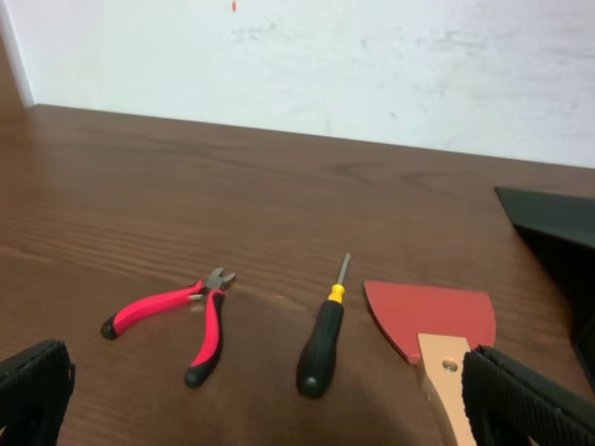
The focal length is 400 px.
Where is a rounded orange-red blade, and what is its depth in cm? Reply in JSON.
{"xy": [413, 309], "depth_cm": 30.6}
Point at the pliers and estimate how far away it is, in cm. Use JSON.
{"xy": [160, 302], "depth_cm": 30.9}
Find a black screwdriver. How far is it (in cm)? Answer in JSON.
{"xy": [317, 358], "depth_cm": 26.4}
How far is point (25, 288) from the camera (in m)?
0.331
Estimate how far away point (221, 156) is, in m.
0.539
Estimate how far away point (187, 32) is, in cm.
55.9
